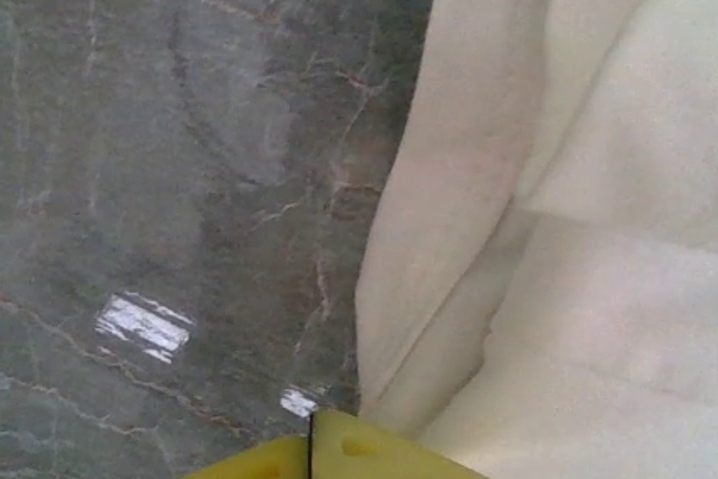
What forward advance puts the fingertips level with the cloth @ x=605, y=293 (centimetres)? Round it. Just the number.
2

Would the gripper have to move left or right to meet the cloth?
right

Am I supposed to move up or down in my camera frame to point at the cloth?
up

